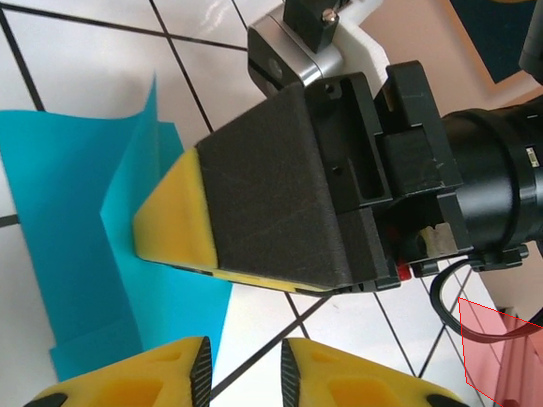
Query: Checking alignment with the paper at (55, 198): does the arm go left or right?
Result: left
